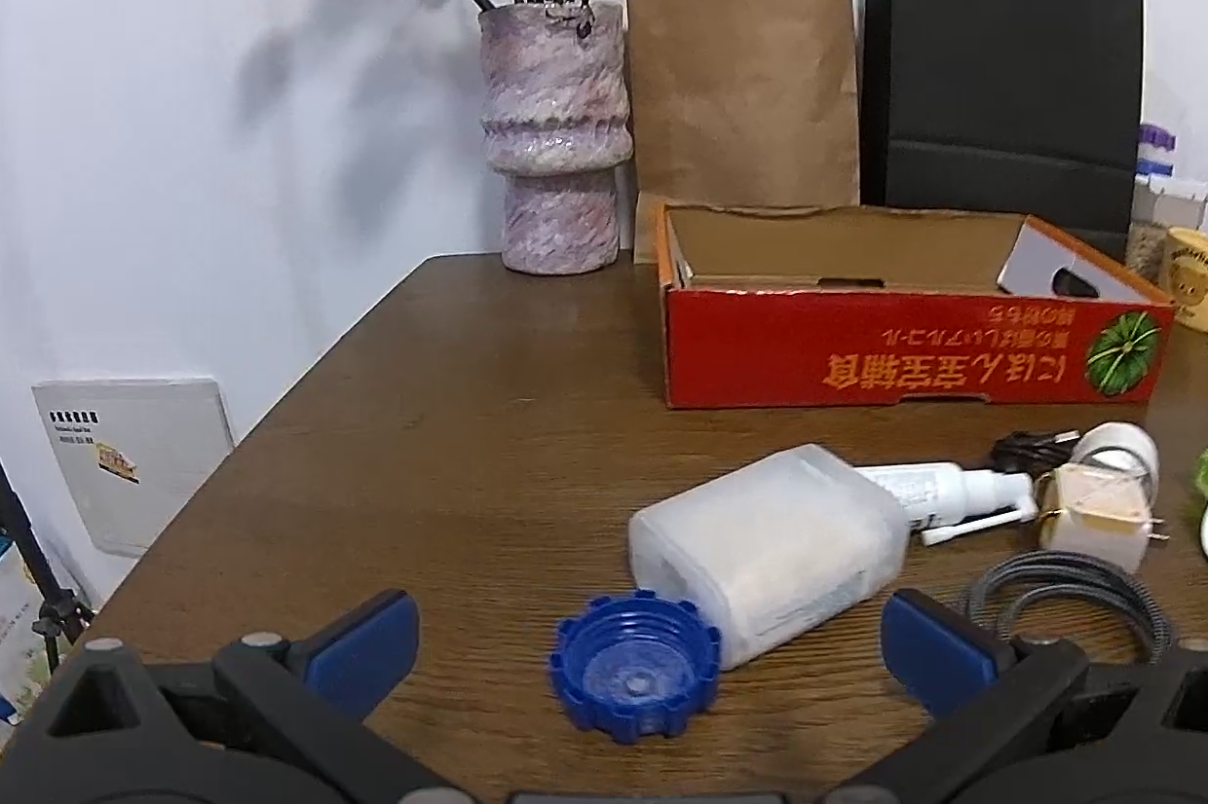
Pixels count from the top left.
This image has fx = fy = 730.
comparing the black paper bag seen at (1015, 45) and the frosted plastic container seen at (777, 546), the one that's actually smaller is the frosted plastic container.
Vertical direction of the red cardboard box seen at (852, 304) from the brown paper bag seen at (739, 71) in the frame: down
The brown paper bag seen at (739, 71), when compared with the black paper bag seen at (1015, 45) in the photo, sits on the left.
The photo shows the black paper bag seen at (1015, 45), relative to the frosted plastic container seen at (777, 546), on the right.
In the image, the red cardboard box seen at (852, 304) is, relative to the blue ribbed cap seen at (636, 665), on the right.
Pushing the red cardboard box seen at (852, 304) to the frosted plastic container seen at (777, 546) moves it, in depth from the camera, closer
For the red cardboard box seen at (852, 304) versus the frosted plastic container seen at (777, 546) in the camera frame, the vertical direction is up.
The depth of the blue ribbed cap seen at (636, 665) relative to the red cardboard box seen at (852, 304), from the camera's perspective: closer.
